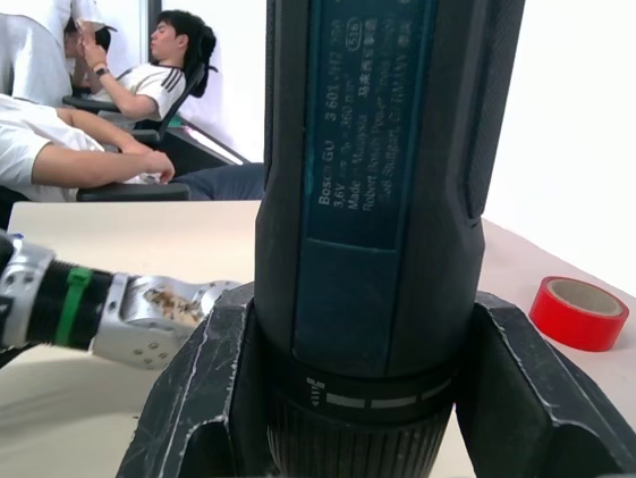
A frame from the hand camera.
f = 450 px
The camera is separated from pixel x=282, y=284 by 2.6 inches.
The distance from the camera to pixel x=426, y=370 is 2.7 inches.
Seen from the camera, pixel x=174, y=330 lies at a depth of 11.9 inches.
From the look of it, pixel x=314, y=99 is 2.3 inches from the camera.
Relative to the camera, pixel x=126, y=324 sits at a depth of 11.6 inches.
